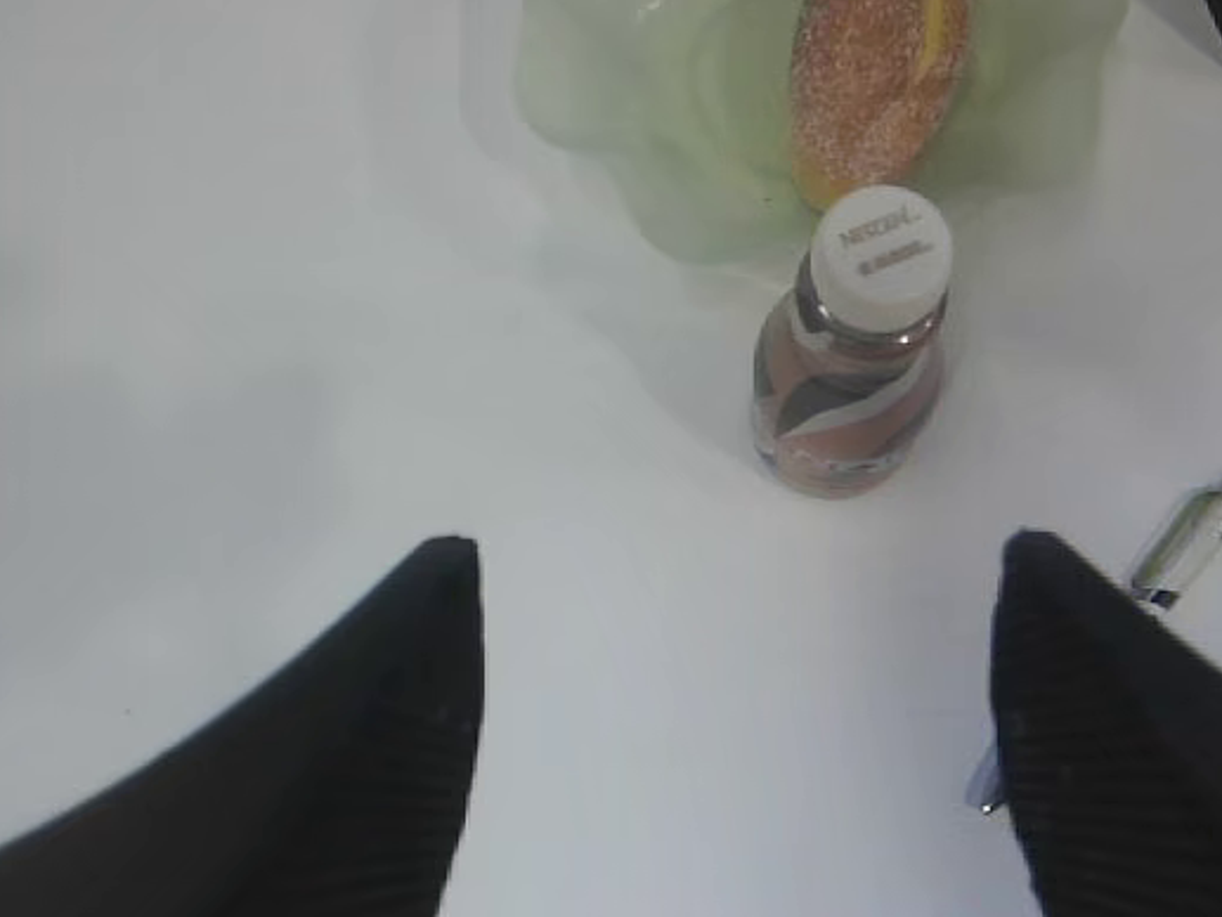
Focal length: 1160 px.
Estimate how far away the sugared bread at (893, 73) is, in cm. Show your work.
Physical size: about 5.7 cm
Opposite edges: (793, 54), (955, 86)
Apparent size = sqrt((955 - 793)^2 + (86 - 54)^2) = 165 px
Distance from the camera = focal length * physical size / apparent size = 1160 * 5.7 / 165 = 40.1 cm
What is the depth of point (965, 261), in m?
0.44
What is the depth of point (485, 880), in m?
0.36
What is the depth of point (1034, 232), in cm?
44.1
